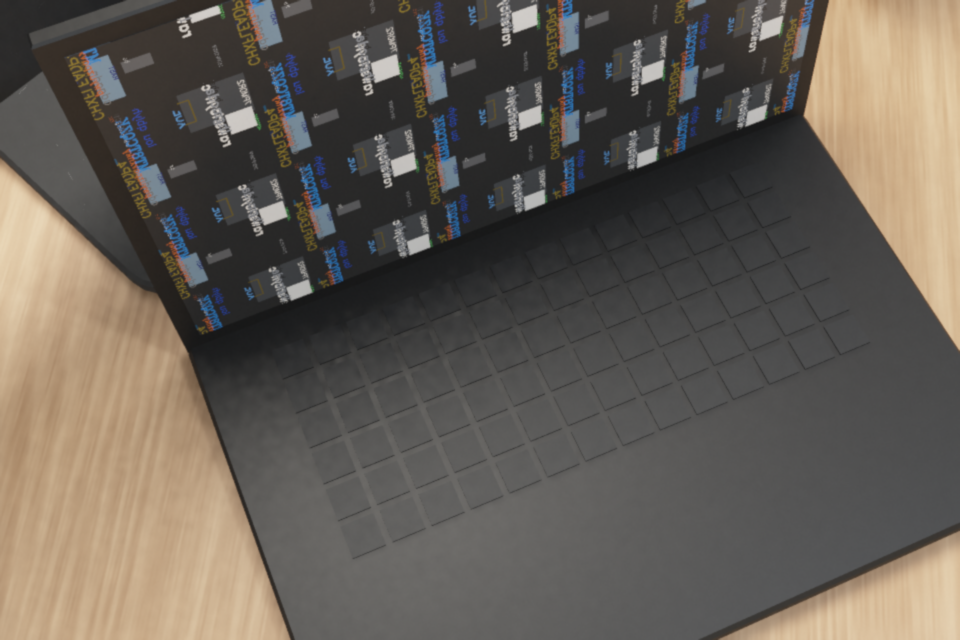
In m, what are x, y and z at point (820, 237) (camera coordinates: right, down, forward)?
(0.169, -0.041, 0.637)

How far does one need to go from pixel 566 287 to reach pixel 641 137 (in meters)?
0.082

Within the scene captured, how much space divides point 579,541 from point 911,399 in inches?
6.69

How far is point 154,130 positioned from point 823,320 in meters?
0.323

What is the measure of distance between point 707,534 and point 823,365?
0.102 m

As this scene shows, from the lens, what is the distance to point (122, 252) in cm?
64.6

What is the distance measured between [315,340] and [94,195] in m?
0.147

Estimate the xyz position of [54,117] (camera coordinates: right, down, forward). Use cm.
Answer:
(-22.7, -10.8, 68.4)

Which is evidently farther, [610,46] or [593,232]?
[593,232]

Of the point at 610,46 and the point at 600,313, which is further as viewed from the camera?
the point at 600,313

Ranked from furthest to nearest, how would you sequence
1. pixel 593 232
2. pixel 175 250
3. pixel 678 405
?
pixel 593 232 > pixel 678 405 > pixel 175 250

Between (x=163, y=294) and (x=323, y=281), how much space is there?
7.8 centimetres

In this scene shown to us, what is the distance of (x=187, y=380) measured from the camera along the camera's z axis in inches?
24.60

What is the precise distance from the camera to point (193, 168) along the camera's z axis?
0.522 metres

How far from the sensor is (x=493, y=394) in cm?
60.3

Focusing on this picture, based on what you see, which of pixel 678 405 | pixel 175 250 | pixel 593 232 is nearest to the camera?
pixel 175 250

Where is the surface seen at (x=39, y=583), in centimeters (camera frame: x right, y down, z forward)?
(-20.0, 11.9, 58.2)

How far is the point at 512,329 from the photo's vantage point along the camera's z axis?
619 millimetres

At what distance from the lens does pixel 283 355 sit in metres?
0.615

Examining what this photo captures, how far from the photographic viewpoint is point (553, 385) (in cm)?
60.4

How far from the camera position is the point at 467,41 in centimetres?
52.7

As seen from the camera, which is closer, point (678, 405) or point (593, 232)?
point (678, 405)

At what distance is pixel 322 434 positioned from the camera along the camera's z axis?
0.597m
